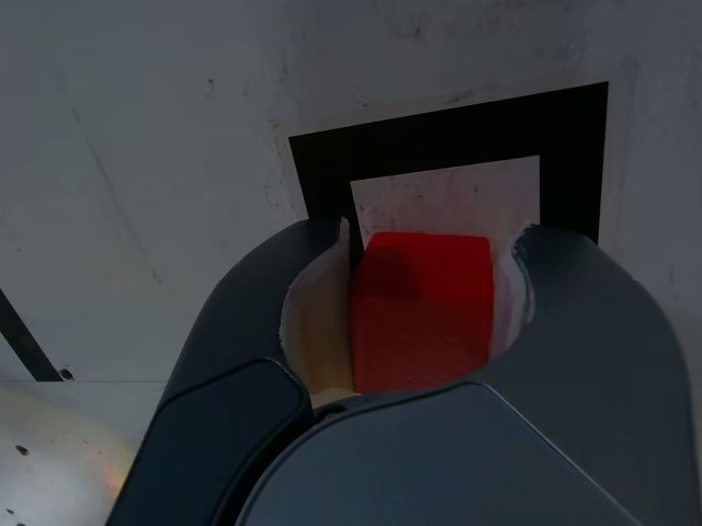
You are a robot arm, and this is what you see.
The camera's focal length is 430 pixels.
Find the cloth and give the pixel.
No cloth in view, so I can't say.

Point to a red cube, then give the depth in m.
420,310, 0.117 metres

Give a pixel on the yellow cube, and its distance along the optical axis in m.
I don't see a yellow cube.

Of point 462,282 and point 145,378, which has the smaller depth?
Point 462,282

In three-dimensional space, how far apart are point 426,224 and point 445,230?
0.007 metres

